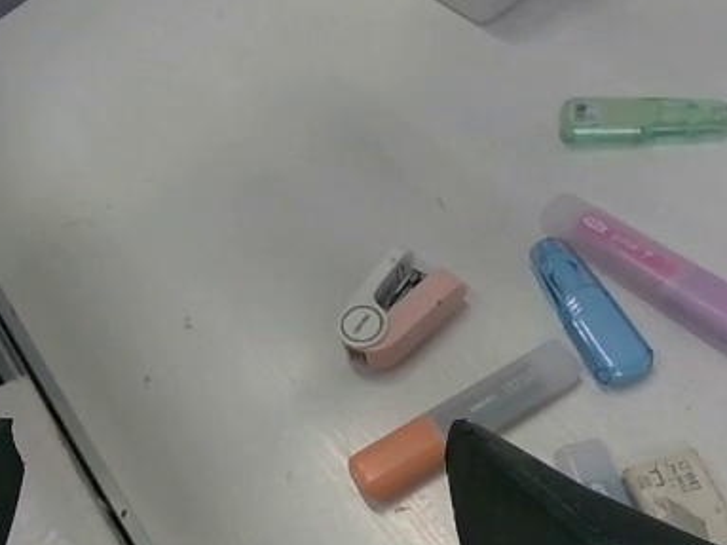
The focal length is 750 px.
What's the overall length of the pink stapler, in centimeters? Just the number. Answer: 6.2
the pink stapler how wide
Report lengths in centimeters. Just the number. Answer: 4.1
Give me the depth of the pink stapler. Report lengths in centimeters. Just the number. Answer: 37.3
